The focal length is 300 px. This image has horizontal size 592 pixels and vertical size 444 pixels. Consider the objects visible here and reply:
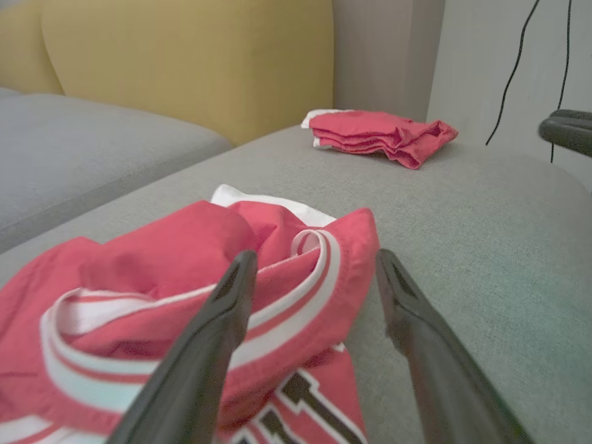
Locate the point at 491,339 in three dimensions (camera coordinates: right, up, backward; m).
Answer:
(0.122, -0.073, -0.176)

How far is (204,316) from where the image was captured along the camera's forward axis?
0.077 meters

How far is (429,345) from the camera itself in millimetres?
67

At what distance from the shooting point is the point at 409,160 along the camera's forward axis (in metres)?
0.369

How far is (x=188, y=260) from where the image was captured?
12.0 centimetres

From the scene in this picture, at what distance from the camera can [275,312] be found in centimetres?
11.0

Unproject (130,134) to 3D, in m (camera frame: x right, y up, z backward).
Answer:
(-0.324, 0.171, -0.613)

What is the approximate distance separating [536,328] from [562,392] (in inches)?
1.61

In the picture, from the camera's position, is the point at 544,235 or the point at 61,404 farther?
the point at 544,235

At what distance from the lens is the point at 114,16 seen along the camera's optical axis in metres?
0.818

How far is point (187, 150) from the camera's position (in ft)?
1.958

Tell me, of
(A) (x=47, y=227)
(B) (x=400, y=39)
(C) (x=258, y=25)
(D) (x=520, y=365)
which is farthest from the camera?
(B) (x=400, y=39)

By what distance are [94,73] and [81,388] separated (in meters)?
1.226

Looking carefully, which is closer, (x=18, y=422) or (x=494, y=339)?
(x=18, y=422)

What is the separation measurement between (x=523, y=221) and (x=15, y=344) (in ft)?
1.235

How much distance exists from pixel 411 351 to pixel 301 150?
389mm

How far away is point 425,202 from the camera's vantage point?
0.299 m

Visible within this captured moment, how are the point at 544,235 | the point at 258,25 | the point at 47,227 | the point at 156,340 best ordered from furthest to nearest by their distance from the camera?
the point at 258,25, the point at 47,227, the point at 544,235, the point at 156,340

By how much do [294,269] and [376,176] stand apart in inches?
10.15

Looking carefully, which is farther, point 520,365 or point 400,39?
point 400,39

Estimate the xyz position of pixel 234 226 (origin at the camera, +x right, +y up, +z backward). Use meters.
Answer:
(-0.029, -0.002, -0.146)

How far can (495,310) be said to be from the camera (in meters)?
0.192
